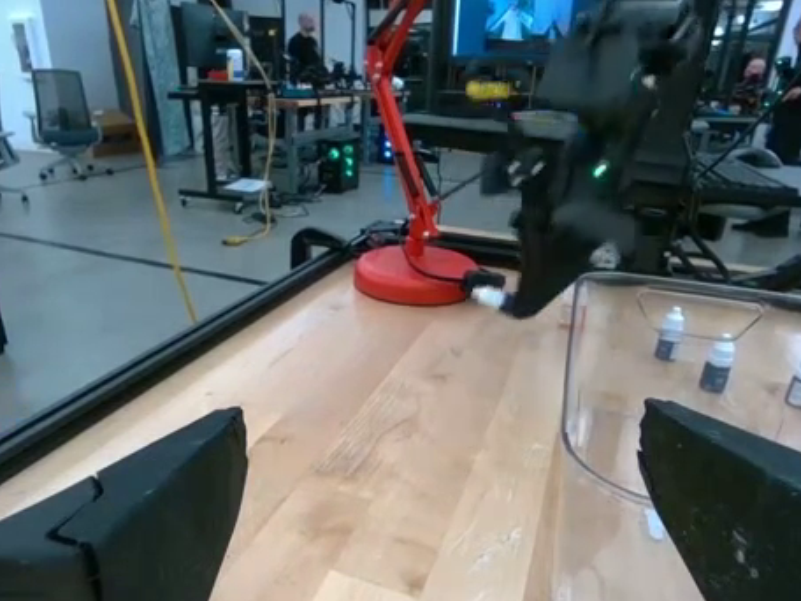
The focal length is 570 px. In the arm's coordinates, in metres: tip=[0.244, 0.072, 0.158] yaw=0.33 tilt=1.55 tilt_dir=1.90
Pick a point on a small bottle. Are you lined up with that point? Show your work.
Small bottle: at (722, 355)
Going straight down, the gripper lands: below the picture
Gap right in the picture ≈ 0.265 m
Gap up in the picture ≈ 0.318 m
Picture right, in the arm's axes = (cos(yaw), sin(yaw)) = (cos(0.33), sin(0.33)) = (0.946, 0.324)
Picture up, in the arm's axes = (-sin(yaw), cos(yaw)) = (-0.324, 0.946)
Move = gap right × picture right + gap up × picture up = 0.265 × (0.946, 0.324) + 0.318 × (-0.324, 0.946) = (0.148, 0.387) m
Goal = tip + move = (0.244, 0.072) + (0.148, 0.387) = (0.392, 0.459) m
Distance to move = √(0.148² + 0.387²) = 0.414 m
Lined up (within 0.02 m)? 0.414 ≥ 0.02, so no
